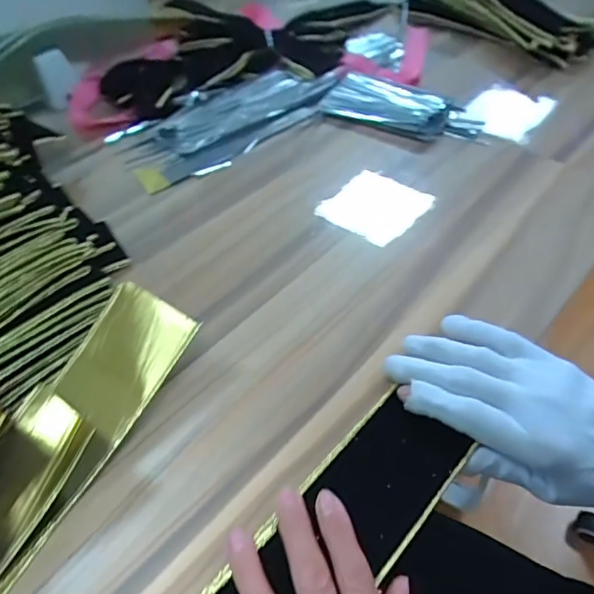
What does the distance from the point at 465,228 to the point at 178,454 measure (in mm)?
287

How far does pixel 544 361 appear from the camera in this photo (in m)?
0.309

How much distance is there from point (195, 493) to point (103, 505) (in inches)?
2.12

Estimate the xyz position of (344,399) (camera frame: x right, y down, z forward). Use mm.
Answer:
(31, 67, 324)

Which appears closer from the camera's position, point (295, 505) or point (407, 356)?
point (295, 505)

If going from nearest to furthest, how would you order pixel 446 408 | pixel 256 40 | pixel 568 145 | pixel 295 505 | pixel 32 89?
pixel 295 505 → pixel 446 408 → pixel 568 145 → pixel 32 89 → pixel 256 40

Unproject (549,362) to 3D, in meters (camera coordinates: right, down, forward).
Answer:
(0.157, 0.041, 0.309)

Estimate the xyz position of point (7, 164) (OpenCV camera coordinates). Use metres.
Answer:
(-0.229, -0.105, 0.394)

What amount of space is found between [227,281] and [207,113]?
0.855 feet

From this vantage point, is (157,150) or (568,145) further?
(157,150)

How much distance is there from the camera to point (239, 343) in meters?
0.351

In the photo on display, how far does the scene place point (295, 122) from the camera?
0.554 metres

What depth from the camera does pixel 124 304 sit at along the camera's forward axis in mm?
325

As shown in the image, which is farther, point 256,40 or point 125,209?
point 256,40

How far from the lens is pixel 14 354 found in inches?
13.26

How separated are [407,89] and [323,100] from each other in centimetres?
9.4

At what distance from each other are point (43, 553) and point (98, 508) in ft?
0.110

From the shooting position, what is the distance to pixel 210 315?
386mm

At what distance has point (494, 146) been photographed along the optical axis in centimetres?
48.9

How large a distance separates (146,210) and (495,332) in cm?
36.0

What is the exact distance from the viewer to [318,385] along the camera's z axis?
1.087ft

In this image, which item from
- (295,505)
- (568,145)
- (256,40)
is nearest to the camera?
(295,505)

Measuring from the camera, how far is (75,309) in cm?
36.5
